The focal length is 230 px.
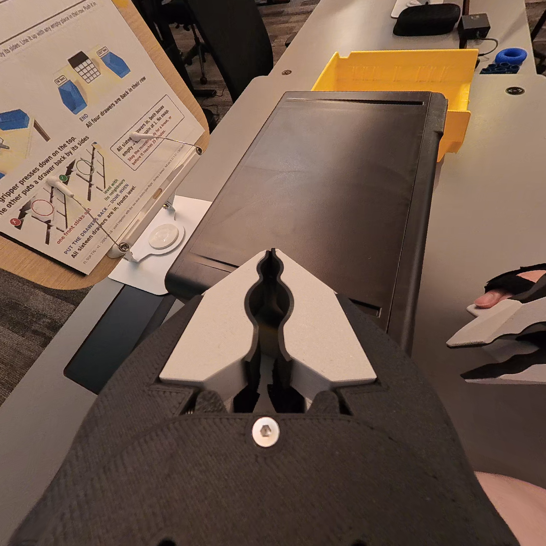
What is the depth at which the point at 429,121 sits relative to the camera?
7.72 inches

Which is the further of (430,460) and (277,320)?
(277,320)

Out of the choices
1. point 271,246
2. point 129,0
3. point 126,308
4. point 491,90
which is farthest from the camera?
point 491,90

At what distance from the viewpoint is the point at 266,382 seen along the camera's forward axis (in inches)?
12.40

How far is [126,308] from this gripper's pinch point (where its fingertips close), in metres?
0.370

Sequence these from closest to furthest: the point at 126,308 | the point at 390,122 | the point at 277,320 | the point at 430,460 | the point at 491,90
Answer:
the point at 430,460 < the point at 277,320 < the point at 390,122 < the point at 126,308 < the point at 491,90

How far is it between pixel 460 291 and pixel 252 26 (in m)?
1.229

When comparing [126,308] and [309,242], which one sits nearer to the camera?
[309,242]

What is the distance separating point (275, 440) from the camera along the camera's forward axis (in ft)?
0.164

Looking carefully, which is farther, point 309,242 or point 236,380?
point 309,242

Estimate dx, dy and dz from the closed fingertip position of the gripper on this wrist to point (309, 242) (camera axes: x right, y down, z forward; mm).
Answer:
(25, -7, 4)

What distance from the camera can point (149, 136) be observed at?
0.303 m

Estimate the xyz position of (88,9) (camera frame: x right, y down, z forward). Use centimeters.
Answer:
(-20.3, -29.1, 25.3)

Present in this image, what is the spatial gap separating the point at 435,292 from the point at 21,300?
81.30 inches

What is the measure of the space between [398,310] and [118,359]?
1.346 ft

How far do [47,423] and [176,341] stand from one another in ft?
1.439

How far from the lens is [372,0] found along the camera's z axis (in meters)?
0.988

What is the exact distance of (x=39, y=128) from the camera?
0.755ft

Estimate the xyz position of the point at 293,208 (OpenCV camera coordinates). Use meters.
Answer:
(0.016, -0.049, 0.173)

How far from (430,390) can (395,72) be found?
0.698 meters

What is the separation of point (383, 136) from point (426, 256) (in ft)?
0.809

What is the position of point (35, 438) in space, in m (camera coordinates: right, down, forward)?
(-0.337, 0.236, 0.326)

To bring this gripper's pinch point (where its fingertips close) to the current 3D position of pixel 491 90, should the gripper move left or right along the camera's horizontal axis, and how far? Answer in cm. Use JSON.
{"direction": "right", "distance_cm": 51.3}

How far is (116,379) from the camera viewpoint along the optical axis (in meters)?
0.065

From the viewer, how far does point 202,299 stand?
0.094 metres

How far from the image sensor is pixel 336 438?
0.049 metres

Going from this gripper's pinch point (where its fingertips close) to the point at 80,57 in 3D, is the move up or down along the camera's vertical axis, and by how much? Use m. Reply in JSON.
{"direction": "up", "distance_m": 0.221}
